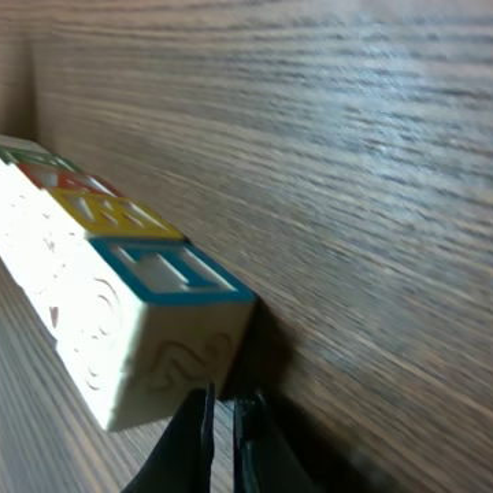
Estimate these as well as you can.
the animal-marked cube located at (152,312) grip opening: 4.4 cm.
